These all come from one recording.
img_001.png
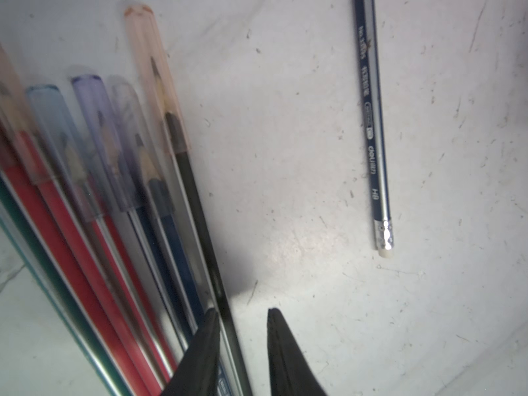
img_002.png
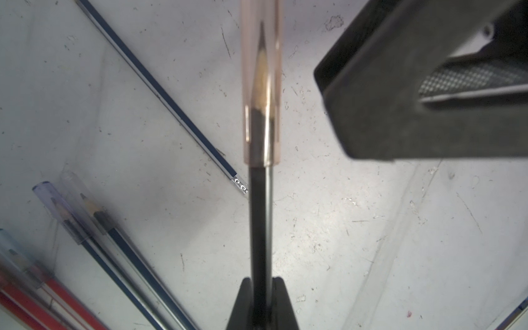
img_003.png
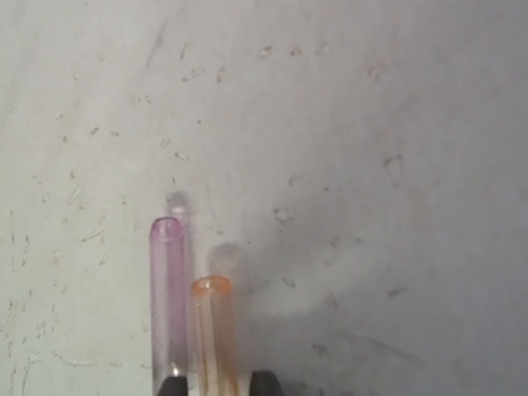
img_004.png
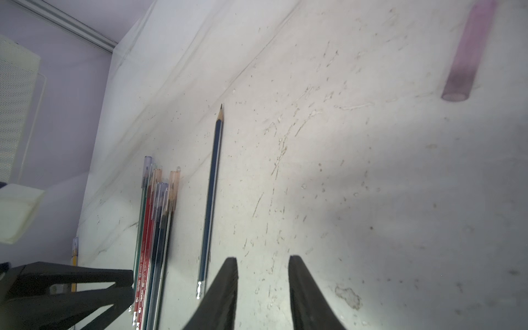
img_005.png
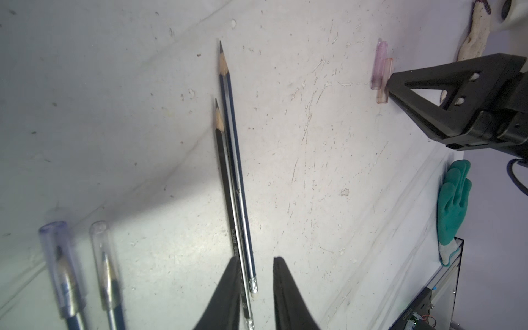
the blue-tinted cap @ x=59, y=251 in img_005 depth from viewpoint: 9.7 cm.
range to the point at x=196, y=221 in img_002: 16.0 cm.
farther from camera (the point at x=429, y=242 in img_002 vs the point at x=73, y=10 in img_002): The point at x=429, y=242 in img_002.
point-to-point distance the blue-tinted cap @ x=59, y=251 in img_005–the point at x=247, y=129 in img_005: 12.6 cm.
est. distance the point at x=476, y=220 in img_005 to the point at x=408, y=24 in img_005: 52.9 cm.
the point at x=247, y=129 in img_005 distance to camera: 14.3 cm.
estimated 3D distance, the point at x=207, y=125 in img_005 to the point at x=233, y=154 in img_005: 2.6 cm.
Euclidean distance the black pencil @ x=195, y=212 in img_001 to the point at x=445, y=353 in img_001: 18.0 cm.
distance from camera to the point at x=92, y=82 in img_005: 9.6 cm.
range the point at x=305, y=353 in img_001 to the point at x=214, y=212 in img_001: 9.3 cm.
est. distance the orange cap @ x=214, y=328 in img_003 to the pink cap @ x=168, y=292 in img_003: 1.5 cm.
